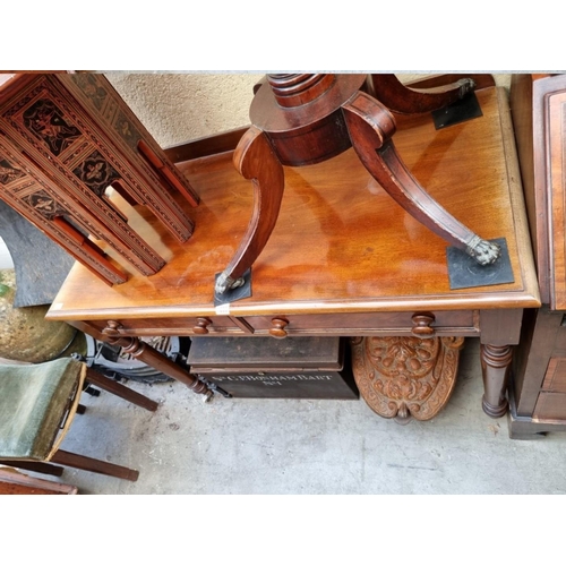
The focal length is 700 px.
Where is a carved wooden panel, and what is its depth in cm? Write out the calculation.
Pixel: (405, 374)
Opposite edges: (353, 372), (455, 375)
Size in pixels = √((455 - 353)² + (375 - 372)²) = 102 px
Actual size ≈ 30.2 cm
Depth = focal length · actual size / size in pixels = 700 · 30.2 / 102 = 207.3 cm
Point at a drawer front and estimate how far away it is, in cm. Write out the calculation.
Pixel: (368, 324)
Opposite edges: (248, 324), (477, 322)
Size in pixels = √((477 - 248)² + (324 - 322)²) = 229 px
Actual size ≈ 52.8 cm
Depth = focal length · actual size / size in pixels = 700 · 52.8 / 229 = 161.4 cm
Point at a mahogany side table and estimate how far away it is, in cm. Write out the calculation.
Pixel: (340, 254)
Opposite edges: (54, 301), (526, 223)
Size in pixels = √((526 - 54)² + (301 - 223)²) = 478 px
Actual size ≈ 109.4 cm
Depth = focal length · actual size / size in pixels = 700 · 109.4 / 478 = 160.2 cm
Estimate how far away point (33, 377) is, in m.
2.083
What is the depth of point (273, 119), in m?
1.429
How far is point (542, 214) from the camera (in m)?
1.372
